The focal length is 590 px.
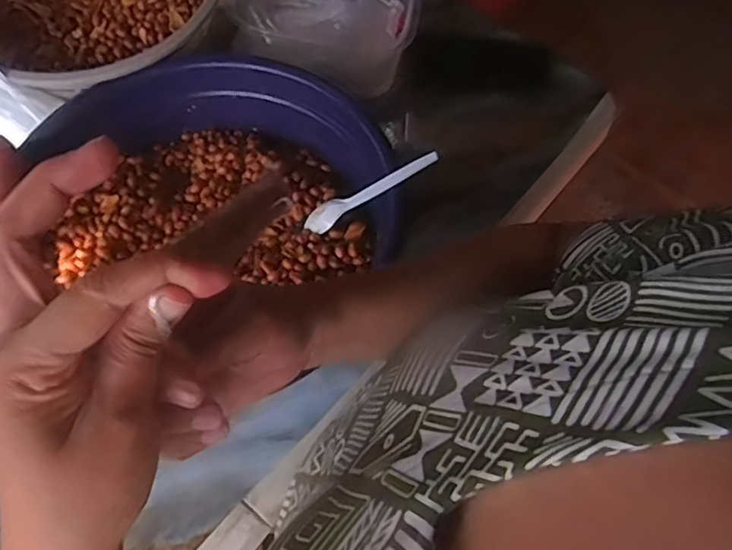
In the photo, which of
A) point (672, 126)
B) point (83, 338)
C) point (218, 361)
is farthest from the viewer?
point (672, 126)

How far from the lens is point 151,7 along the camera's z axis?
24.84 inches

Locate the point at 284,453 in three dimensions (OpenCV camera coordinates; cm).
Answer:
(-6.9, 15.1, 50.6)

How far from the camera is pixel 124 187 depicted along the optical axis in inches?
21.65

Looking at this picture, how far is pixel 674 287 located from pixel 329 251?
0.313 m

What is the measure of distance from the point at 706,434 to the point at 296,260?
37.1 cm

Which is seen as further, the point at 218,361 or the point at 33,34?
the point at 33,34

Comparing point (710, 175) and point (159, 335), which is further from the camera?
point (710, 175)

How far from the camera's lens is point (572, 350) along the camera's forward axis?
0.256m

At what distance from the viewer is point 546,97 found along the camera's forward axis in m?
0.689

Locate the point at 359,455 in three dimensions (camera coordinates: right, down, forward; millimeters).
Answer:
(-3, 94, 311)

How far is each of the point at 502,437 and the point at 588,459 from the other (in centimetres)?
4.0

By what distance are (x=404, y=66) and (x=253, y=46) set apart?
0.557 feet

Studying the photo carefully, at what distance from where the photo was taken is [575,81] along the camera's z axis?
0.692 metres

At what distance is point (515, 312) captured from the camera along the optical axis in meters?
0.302

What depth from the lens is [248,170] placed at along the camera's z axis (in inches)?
22.81

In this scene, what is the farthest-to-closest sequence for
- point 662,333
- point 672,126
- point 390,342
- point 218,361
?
point 672,126 > point 390,342 > point 218,361 > point 662,333

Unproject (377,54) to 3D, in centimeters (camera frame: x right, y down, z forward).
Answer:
(1.2, -24.7, 66.7)

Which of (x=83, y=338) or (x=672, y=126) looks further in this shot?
(x=672, y=126)

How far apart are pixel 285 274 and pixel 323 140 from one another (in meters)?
0.160

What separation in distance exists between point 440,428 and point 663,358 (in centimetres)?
9.9

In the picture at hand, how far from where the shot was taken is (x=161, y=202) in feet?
1.794

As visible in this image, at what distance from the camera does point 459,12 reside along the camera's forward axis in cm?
73.3
